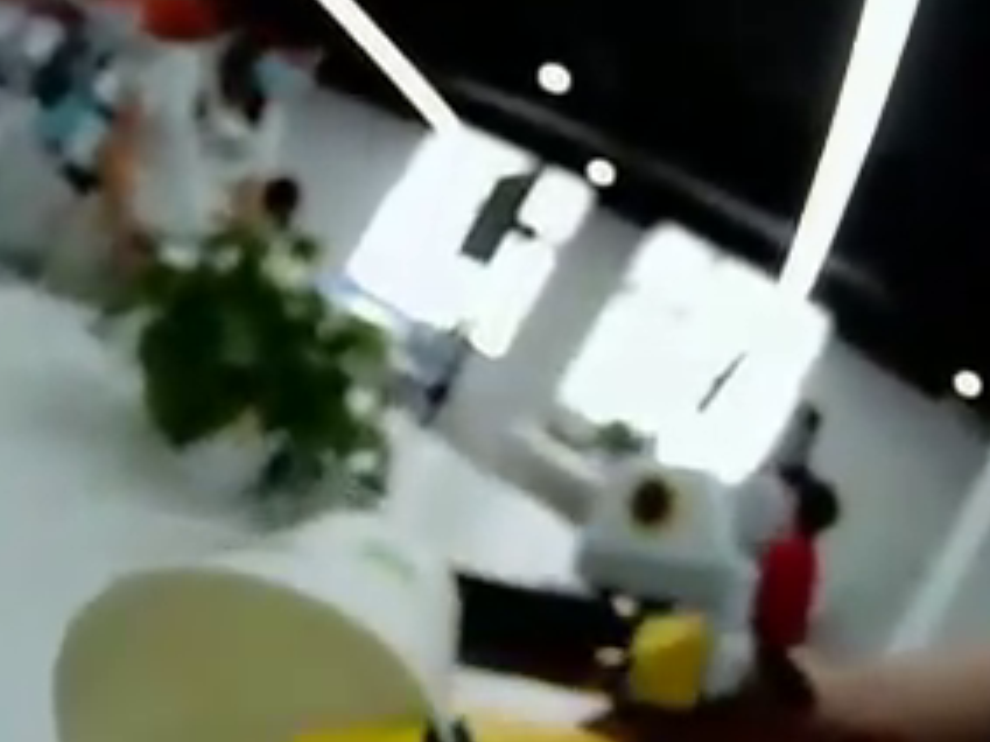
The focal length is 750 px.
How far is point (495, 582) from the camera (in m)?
0.319
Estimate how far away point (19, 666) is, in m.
0.440
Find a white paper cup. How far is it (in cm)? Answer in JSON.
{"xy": [197, 666], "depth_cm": 10.3}
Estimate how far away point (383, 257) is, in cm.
576.6
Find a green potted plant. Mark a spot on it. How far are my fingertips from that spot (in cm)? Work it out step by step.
Where the fingertips would meet: pixel (412, 686), depth: about 12.4 cm
Green potted plant: pixel (246, 344), depth: about 79.8 cm
Ahead = object depth - fingertip depth = 79.8 - 12.4 = 67.4 cm
Right of the fingertips: about -19.5 cm
Down from the fingertips: about -11.0 cm
Straight-line distance = sqrt(ahead^2 + right^2 + down^2) = sqrt(67.4^2 + (-19.5)^2 + (-11.0)^2) = 71.0 cm
